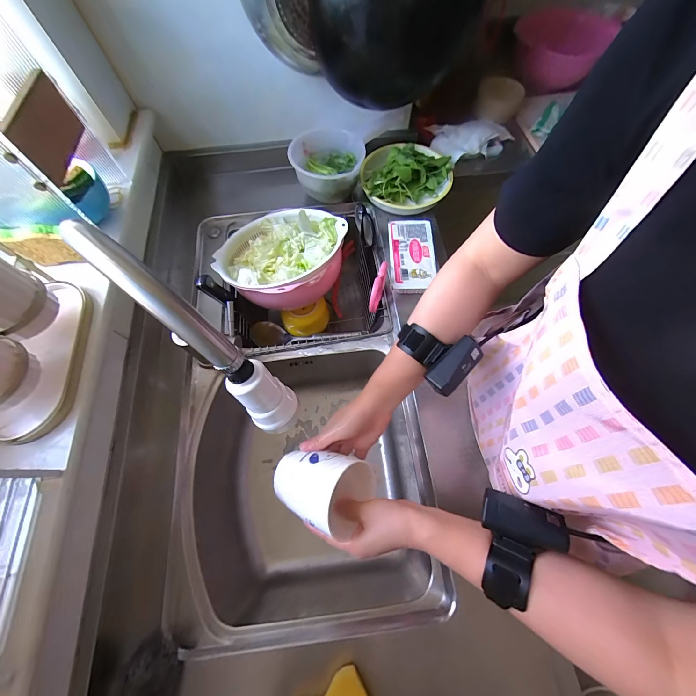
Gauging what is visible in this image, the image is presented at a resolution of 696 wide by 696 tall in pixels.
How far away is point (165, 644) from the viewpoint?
14.89 inches

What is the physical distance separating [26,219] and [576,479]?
69.5 cm

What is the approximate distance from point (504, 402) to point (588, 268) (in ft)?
0.699

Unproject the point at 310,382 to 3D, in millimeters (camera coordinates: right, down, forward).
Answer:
(-84, 78, 681)

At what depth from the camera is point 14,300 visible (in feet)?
1.083

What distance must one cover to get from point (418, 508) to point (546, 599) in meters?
0.125

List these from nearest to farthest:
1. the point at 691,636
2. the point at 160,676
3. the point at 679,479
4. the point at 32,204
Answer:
the point at 679,479, the point at 691,636, the point at 160,676, the point at 32,204

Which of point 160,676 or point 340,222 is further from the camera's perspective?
point 340,222

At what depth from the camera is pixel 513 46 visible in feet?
2.613

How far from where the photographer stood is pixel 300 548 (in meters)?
0.603

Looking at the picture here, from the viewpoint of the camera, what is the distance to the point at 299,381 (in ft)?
2.192

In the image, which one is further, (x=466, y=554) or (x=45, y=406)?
(x=45, y=406)

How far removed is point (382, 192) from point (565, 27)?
2.426 ft

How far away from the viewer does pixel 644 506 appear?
17.9 cm

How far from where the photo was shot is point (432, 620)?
15.94 inches

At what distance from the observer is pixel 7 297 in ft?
1.062

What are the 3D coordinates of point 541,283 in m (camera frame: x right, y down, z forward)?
(0.265, -0.089, 0.412)

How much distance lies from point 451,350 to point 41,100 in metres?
0.597

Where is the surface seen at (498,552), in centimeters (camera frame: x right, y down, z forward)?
(14.1, 19.1, 28.0)

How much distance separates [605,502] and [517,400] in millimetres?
98

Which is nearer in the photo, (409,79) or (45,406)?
(45,406)

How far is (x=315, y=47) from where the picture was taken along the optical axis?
1.605ft

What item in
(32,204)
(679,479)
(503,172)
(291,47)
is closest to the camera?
(679,479)
